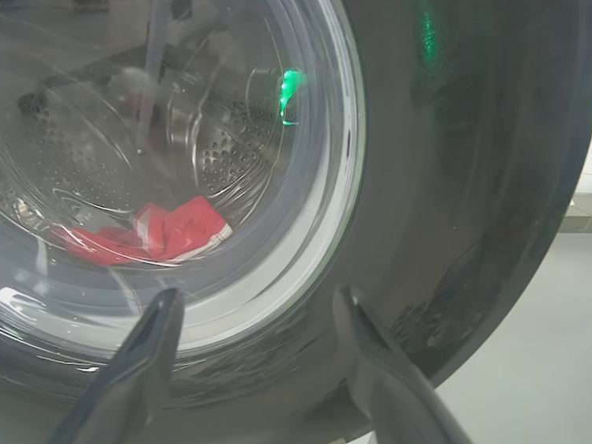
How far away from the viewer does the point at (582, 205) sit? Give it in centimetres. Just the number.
160.4

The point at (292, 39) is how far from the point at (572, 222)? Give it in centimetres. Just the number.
162.8

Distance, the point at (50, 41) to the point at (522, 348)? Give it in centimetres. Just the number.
102.2

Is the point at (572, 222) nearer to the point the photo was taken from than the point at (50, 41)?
no

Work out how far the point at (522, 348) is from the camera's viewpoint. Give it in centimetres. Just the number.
88.7

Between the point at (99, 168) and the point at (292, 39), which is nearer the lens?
point at (292, 39)

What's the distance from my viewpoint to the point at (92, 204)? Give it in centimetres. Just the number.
34.7

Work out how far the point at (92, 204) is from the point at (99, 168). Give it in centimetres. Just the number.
3.5

